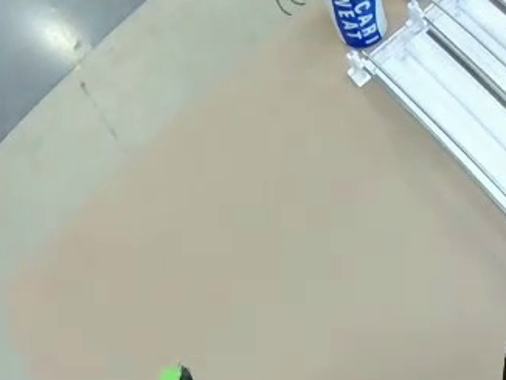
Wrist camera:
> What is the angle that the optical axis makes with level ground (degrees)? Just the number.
65
